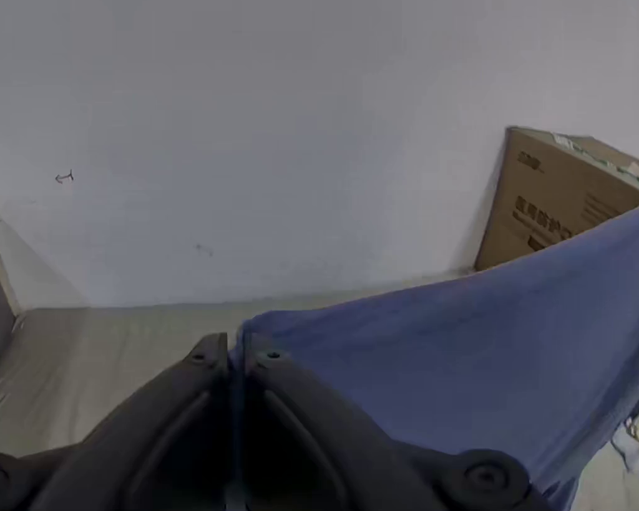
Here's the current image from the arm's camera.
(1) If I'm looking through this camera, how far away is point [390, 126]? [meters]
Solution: Relative to the camera, point [390, 126] sits at a depth of 0.861 m.
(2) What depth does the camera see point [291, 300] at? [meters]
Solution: In this image, the depth of point [291, 300] is roughly 1.025 m.
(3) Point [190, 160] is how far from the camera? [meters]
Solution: The camera's distance to point [190, 160] comes out to 0.745 m.
